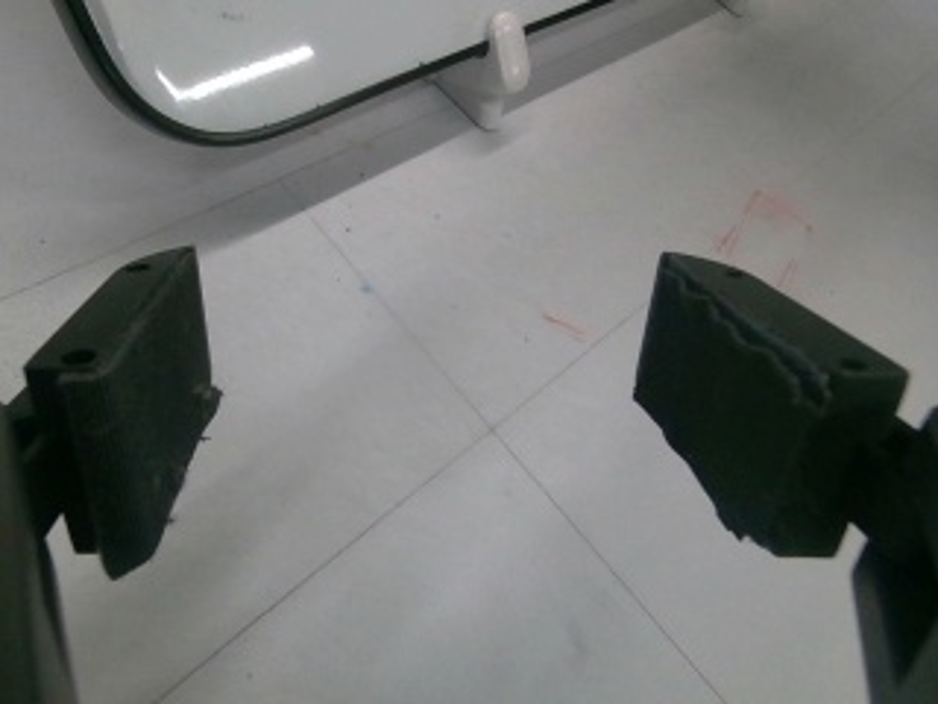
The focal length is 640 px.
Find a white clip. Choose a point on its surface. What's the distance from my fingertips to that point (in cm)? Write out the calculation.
Where the fingertips would meet: pixel (415, 324), depth ≈ 10.8 cm
White clip: pixel (479, 80), depth ≈ 20.2 cm
Ahead = object depth − fingertip depth = 20.2 − 10.8 = 9.4 cm
Right of the fingertips ≈ 2.5 cm
Down from the fingertips ≈ -8.2 cm
Total distance = √(ahead² + right² + down²) = √(9.4² + 2.5² + (-8.2)²) = 12.7 cm
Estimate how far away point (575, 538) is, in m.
0.153
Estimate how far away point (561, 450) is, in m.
0.164
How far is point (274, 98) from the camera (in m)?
0.155
